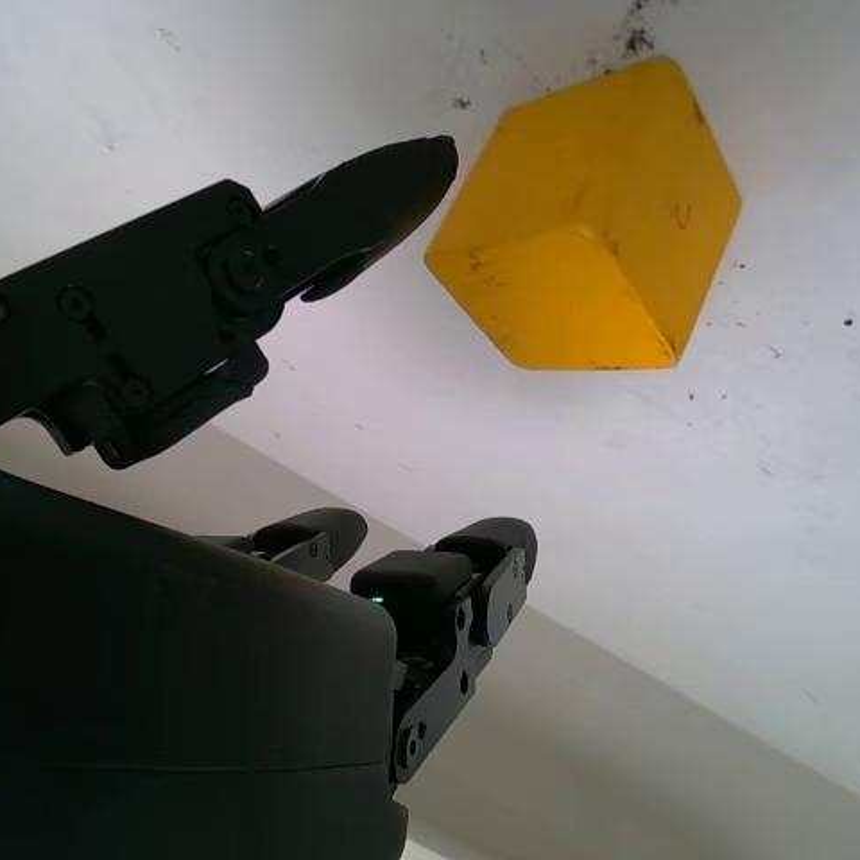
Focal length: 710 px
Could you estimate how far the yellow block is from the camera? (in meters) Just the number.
0.138
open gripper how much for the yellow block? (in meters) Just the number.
0.062
